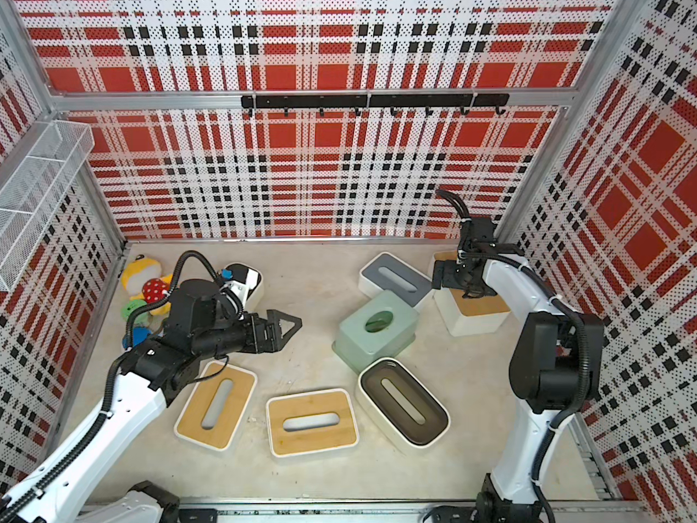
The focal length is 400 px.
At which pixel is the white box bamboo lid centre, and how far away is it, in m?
(322, 420), 0.873 m
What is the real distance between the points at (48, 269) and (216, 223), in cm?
48.3
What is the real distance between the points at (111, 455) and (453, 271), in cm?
75.5
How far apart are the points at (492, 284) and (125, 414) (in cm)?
60.8
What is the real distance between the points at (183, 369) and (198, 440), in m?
0.342
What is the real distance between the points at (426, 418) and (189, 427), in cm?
48.4
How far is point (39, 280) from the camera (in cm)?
90.1
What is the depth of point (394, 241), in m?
1.291
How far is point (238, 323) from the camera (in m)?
0.650
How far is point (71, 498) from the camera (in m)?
0.414
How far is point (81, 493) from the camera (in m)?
0.429
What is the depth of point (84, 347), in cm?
106.8
